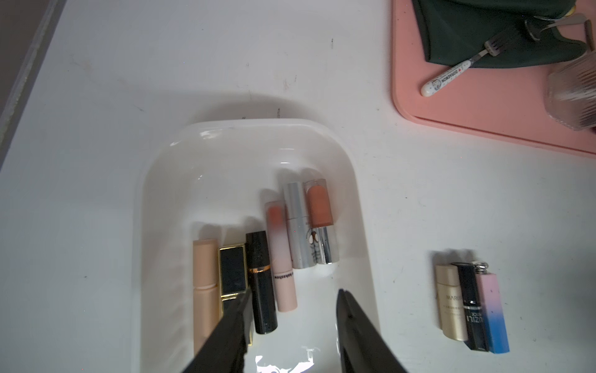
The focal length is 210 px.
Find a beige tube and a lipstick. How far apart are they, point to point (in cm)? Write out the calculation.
Beige tube: pixel (205, 272), depth ≈ 17.6 cm
Lipstick: pixel (257, 249), depth ≈ 18.6 cm
Offset in the image plane ≈ 4.5 cm
Depth offset = 18.6 - 17.6 = 1.0 cm
Straight-line distance = √(offset in the image plane² + depth offset²) = √(4.5² + 1.0²) = 4.6 cm
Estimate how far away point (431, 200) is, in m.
0.245
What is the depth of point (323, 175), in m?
0.217
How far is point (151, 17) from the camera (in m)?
0.236
